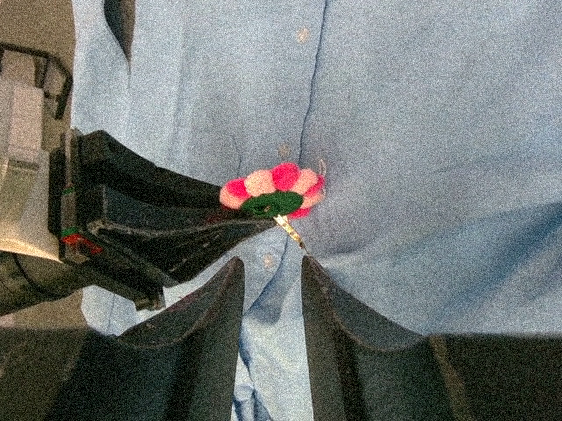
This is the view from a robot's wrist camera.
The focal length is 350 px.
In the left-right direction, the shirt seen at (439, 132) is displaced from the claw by 9.4 cm to the right.
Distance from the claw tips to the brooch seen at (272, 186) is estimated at 6.3 cm.
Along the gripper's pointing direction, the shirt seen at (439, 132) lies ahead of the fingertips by 8.0 cm.
